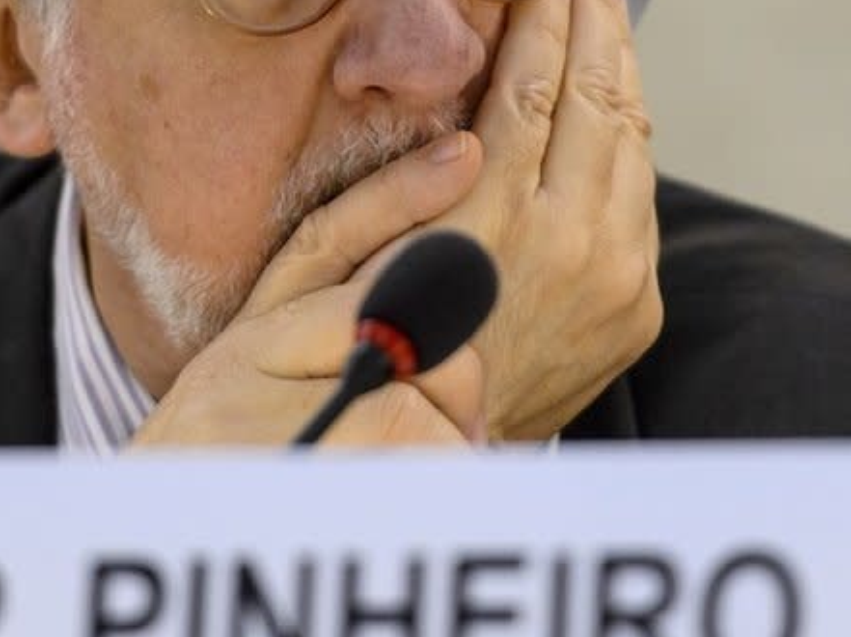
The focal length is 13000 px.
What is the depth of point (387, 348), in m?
3.353
